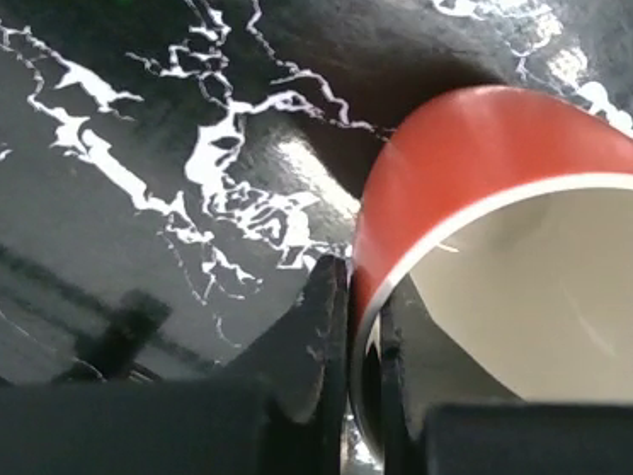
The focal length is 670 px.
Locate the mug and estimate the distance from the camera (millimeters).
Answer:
[548,269], 183 millimeters

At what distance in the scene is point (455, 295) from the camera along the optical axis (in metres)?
0.194

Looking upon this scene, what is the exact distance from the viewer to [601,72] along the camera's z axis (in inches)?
8.04

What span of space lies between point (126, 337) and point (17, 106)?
8.4cm

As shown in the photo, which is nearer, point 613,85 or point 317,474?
point 317,474

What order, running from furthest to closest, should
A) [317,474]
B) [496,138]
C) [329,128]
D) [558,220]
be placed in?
1. [329,128]
2. [558,220]
3. [496,138]
4. [317,474]

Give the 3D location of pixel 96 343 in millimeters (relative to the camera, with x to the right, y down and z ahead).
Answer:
(-73, 35, 232)

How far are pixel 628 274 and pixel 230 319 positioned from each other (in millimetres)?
131

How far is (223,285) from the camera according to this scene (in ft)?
0.744

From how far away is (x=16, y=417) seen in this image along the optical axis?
3.5 centimetres

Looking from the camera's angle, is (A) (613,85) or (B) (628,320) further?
(A) (613,85)

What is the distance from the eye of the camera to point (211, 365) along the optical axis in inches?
9.50

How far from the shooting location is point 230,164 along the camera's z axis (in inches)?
8.15

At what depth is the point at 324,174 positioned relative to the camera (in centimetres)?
21.2

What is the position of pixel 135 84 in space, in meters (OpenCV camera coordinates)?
(-0.052, -0.044, 0.193)

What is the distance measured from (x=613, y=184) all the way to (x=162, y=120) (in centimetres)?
13.6

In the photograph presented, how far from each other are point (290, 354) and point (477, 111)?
0.084 metres

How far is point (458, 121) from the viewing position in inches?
5.85
